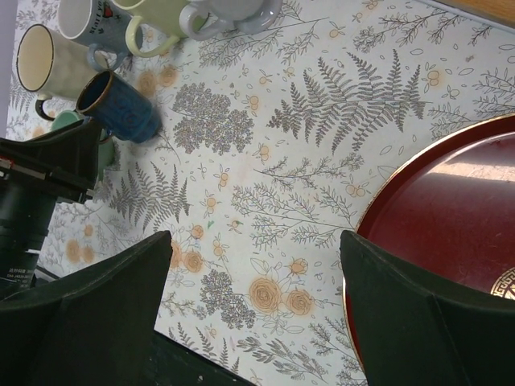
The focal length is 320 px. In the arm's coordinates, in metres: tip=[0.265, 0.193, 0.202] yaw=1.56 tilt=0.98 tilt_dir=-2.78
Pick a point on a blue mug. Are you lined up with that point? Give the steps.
Blue mug: pixel (108, 100)
Going straight down, the gripper lands at: (347, 218)
Gap right in the image ≈ -0.244 m
Gap up in the image ≈ 0.129 m
Image right, in the arm's axes = (cos(yaw), sin(yaw)) = (cos(1.56), sin(1.56)) = (0.011, 1.000)
Image up, in the arm's axes = (-sin(yaw), cos(yaw)) = (-1.000, 0.011)
Move = gap right × image right + gap up × image up = -0.244 × (0.011, 1.000) + 0.129 × (-1.000, 0.011) = (-0.132, -0.243) m
Target = tip + move = (0.265, 0.193) + (-0.132, -0.243) = (0.133, -0.050) m
Distance to move = √((-0.132)² + (-0.243)²) = 0.277 m
Lined up (within 0.02 m)? 0.277 ≥ 0.02, so no
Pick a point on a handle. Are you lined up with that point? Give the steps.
Handle: pixel (137, 22)
Going straight down, the gripper lands at: (347, 218)
Gap right in the image ≈ -0.207 m
Gap up in the image ≈ 0.212 m
Image right, in the arm's axes = (cos(yaw), sin(yaw)) = (cos(1.56), sin(1.56)) = (0.011, 1.000)
Image up, in the arm's axes = (-sin(yaw), cos(yaw)) = (-1.000, 0.011)
Move = gap right × image right + gap up × image up = -0.207 × (0.011, 1.000) + 0.212 × (-1.000, 0.011) = (-0.214, -0.205) m
Target = tip + move = (0.265, 0.193) + (-0.214, -0.205) = (0.051, -0.012) m
Distance to move = √((-0.214)² + (-0.205)²) = 0.296 m
Lined up (within 0.02 m)? 0.296 ≥ 0.02, so no
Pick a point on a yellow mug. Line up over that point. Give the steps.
Yellow mug: pixel (159, 14)
Going straight down, the gripper lands at: (347, 218)
Gap right in the image ≈ -0.186 m
Gap up in the image ≈ 0.221 m
Image right, in the arm's axes = (cos(yaw), sin(yaw)) = (cos(1.56), sin(1.56)) = (0.011, 1.000)
Image up, in the arm's axes = (-sin(yaw), cos(yaw)) = (-1.000, 0.011)
Move = gap right × image right + gap up × image up = -0.186 × (0.011, 1.000) + 0.221 × (-1.000, 0.011) = (-0.223, -0.184) m
Target = tip + move = (0.265, 0.193) + (-0.223, -0.184) = (0.042, 0.009) m
Distance to move = √((-0.223)² + (-0.184)²) = 0.289 m
Already lined up (within 0.02 m)? 0.289 ≥ 0.02, so no
